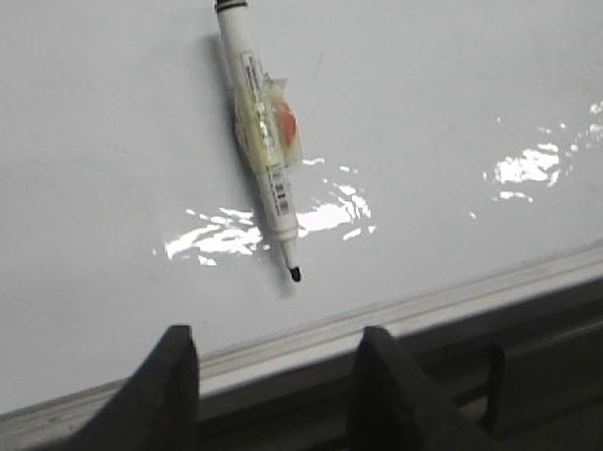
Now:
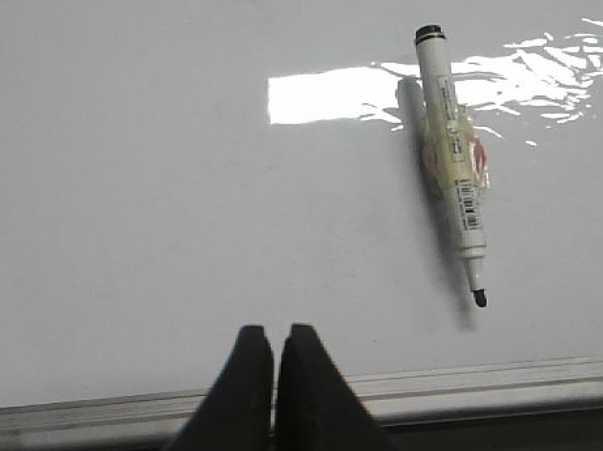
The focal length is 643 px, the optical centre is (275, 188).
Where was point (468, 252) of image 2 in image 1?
[283, 236]
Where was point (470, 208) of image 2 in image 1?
[281, 193]
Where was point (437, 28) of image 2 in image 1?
out of view
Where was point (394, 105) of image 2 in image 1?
[203, 75]
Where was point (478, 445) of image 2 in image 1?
[302, 385]
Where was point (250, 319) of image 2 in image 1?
[80, 326]
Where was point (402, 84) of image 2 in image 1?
[209, 49]
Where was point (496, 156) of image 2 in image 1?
[307, 120]
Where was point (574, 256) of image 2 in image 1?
[379, 212]
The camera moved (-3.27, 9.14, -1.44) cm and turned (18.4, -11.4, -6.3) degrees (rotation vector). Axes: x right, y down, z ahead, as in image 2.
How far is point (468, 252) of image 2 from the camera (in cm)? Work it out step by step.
Match in image 1: (283, 236)
Lens distortion: small
Without the rotation = (283, 236) rotated by (-18.4, 11.4, 6.3) degrees = (402, 469)
Shift in y = 469 - 252 = 217 px
Pixels from centre = 469 - 188 = 281 px
Depth = (focal length * move down - pixels from centre * move ahead) / shift = (643 * 9.14 - 281 * (-1.44)) / 217 = (5877.02 - (-404.64)) / 217 = 6281.66 / 217 = 28.9 cm
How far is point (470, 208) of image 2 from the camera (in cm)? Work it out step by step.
Match in image 1: (281, 193)
Lens distortion: small
Without the rotation = (281, 193) rotated by (-18.4, 11.4, 6.3) degrees = (403, 419)
Shift in y = 419 - 208 = 211 px
Pixels from centre = 419 - 188 = 231 px
Depth = (focal length * move down - pixels from centre * move ahead) / shift = (643 * 9.14 - 231 * (-1.44)) / 211 = (5877.02 - (-332.64)) / 211 = 6209.66 / 211 = 29.4 cm
